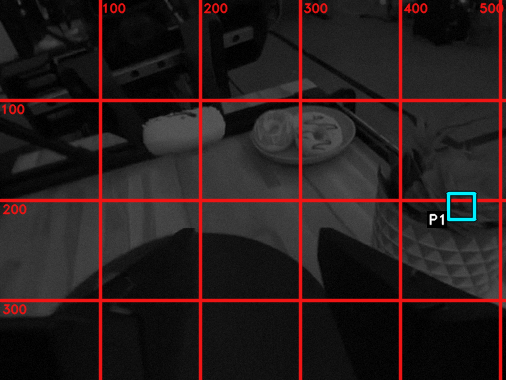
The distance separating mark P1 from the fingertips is 26 cm.
